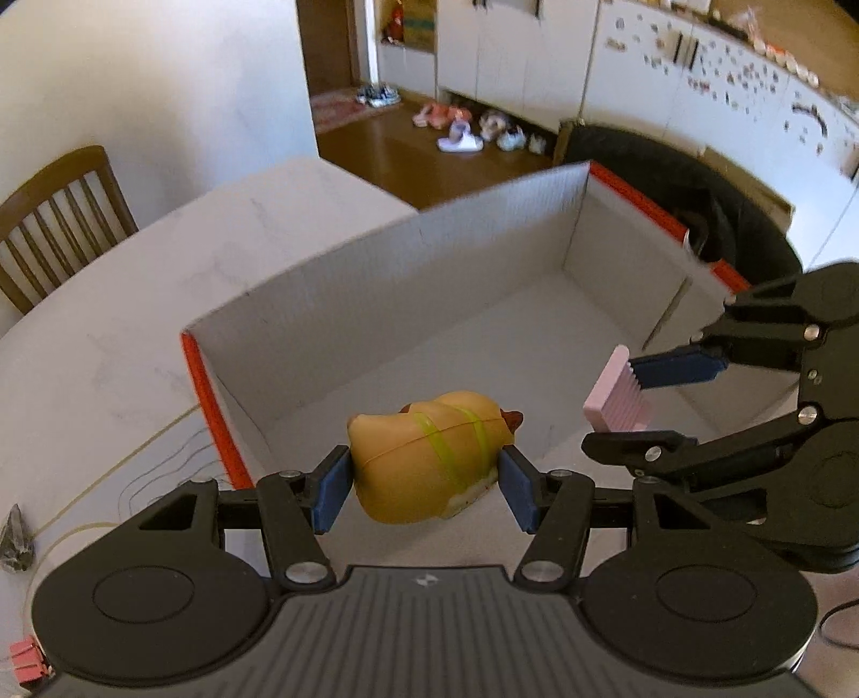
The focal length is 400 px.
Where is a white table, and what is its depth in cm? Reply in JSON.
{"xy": [135, 322], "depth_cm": 30.3}
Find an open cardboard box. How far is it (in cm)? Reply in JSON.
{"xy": [376, 258], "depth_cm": 21.0}
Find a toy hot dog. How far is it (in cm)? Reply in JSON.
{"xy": [430, 457], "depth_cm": 13.2}
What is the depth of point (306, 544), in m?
0.069
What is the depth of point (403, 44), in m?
2.010
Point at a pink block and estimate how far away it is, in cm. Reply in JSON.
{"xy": [618, 392], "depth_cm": 16.7}
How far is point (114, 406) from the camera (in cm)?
25.5
